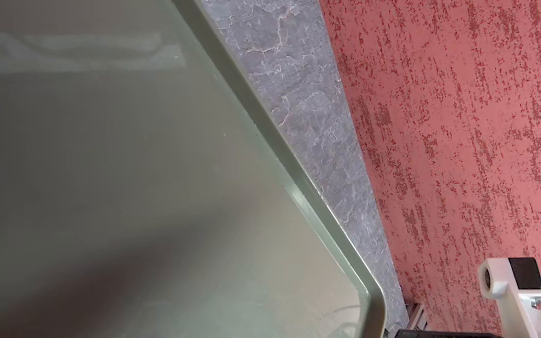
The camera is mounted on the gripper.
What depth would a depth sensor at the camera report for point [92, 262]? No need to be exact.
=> about 9cm
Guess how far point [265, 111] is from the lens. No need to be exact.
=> about 14cm
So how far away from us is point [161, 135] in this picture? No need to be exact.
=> about 11cm
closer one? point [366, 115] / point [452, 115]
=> point [452, 115]
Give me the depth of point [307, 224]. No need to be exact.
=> about 15cm
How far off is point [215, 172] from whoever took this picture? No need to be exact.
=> about 12cm
